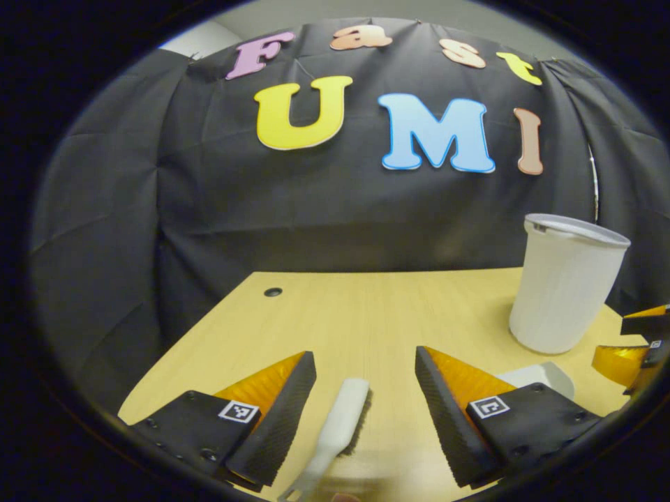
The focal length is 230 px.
Prompt: Which has more distance from the camera: the surface at (188, 206) or the surface at (410, 90)?
Response: surface at (188, 206)

Prompt: If I'm looking through this camera, how far away is the surface at (403, 129)? (in m) A rough figure will do. Just the number.
Response: 0.40

Prompt: How far is the surface at (507, 123) from where the picture was taken? (in m) A rough figure will do. Just the number.
Response: 0.34

Prompt: what depth is the surface at (421, 100) at
(in m) A rough figure will do. Just the number.
Response: 0.37

Prompt: Tell me how far it is between the surface at (470, 181) and the surface at (403, 129). (in m) A rough figure will do. Just the number.
Response: 0.21

Prompt: From the camera, how far is the surface at (472, 177)? (in m) A rough figure will do. Just the number.
Response: 0.42

Prompt: Is the surface at (470, 181) out past 0.6 m from the camera?
Response: No.

